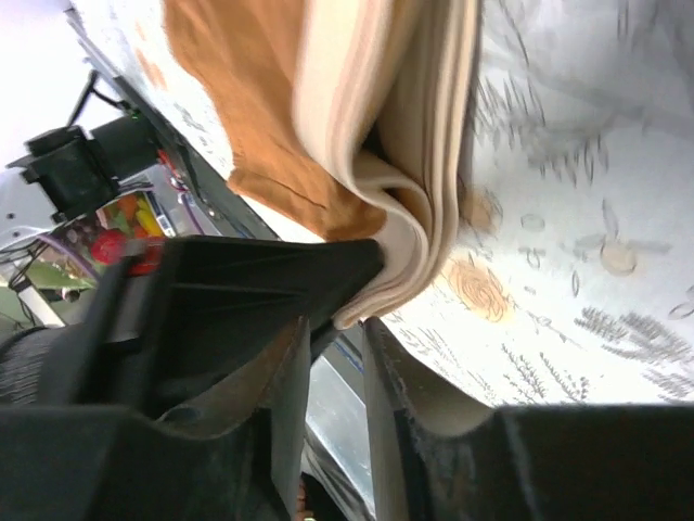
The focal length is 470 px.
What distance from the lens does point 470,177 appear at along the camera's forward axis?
15.2 centimetres

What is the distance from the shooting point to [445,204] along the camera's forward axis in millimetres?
163

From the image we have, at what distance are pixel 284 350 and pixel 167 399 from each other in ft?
0.193

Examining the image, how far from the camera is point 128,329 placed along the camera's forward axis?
153mm

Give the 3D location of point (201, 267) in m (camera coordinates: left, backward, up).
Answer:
(0.057, -0.182, -0.003)

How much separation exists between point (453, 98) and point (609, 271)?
6.5 centimetres

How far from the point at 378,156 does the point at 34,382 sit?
0.138 metres

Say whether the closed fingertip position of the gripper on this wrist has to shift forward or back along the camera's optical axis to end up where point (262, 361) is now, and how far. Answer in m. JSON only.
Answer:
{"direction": "back", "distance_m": 0.048}

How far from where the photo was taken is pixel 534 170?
5.10 inches

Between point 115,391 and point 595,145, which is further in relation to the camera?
point 115,391

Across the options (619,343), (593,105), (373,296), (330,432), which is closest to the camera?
(593,105)

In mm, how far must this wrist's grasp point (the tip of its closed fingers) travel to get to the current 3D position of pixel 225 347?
42

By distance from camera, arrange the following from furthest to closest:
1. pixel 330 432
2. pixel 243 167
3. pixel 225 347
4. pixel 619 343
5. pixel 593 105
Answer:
1. pixel 330 432
2. pixel 243 167
3. pixel 225 347
4. pixel 619 343
5. pixel 593 105

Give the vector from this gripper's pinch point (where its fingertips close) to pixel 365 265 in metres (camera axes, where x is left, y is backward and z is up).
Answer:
(-0.011, -0.035, 0.018)

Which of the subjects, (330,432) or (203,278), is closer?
(203,278)

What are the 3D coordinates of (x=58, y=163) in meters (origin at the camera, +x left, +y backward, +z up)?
(0.291, -0.464, 0.098)

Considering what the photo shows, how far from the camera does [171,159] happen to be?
1.704 ft

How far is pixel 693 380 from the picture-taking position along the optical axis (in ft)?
0.401

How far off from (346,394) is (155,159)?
0.344 meters

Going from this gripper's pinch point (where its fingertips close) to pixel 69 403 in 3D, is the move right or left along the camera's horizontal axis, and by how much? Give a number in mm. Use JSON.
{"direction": "left", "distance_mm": 76}

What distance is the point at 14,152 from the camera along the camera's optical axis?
2.438ft

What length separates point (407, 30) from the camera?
0.426 feet

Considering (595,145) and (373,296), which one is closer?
(595,145)

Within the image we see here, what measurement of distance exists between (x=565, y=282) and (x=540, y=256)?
11 mm

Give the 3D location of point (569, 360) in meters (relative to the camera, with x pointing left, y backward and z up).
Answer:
(-0.075, -0.159, -0.034)

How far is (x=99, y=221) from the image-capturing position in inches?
35.78

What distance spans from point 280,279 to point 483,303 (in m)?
0.079
